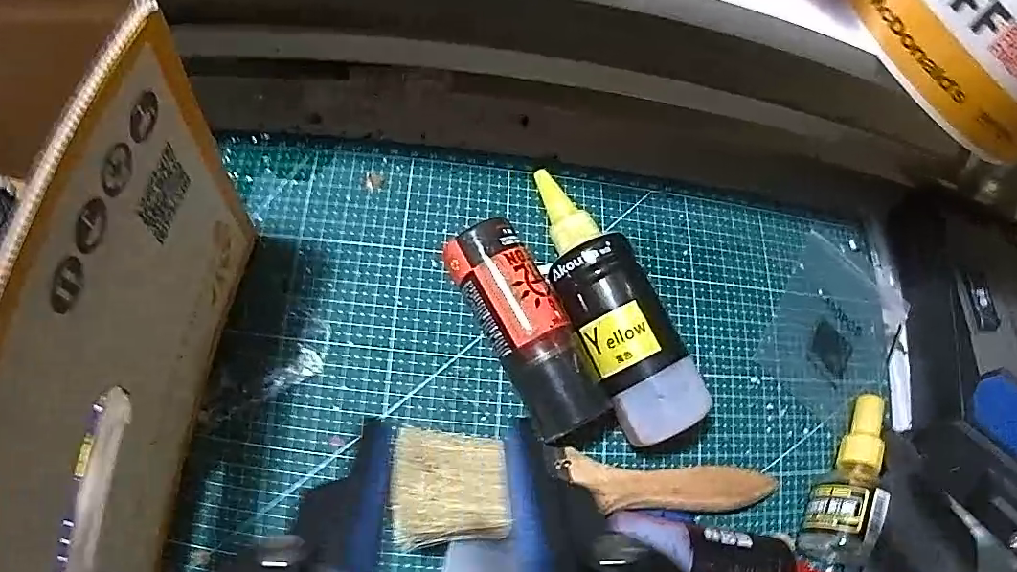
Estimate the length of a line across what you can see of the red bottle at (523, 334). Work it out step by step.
Physical span ≈ 3.4 cm
Edges: (494, 352), (565, 311)
Span in the image = √((565 − 494)² + (352 − 311)²) = 82 px
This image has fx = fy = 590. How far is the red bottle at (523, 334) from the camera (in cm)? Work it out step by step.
Distance from the camera = focal length × physical span / span in the image = 590 × 3.4 / 82 = 24.5 cm
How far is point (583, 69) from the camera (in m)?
0.296
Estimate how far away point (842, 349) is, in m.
0.281
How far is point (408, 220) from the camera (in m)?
0.285
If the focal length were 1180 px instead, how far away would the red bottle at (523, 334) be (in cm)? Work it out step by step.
Distance from the camera = focal length × physical span / span in the image = 1180 × 3.4 / 82 = 48.9 cm
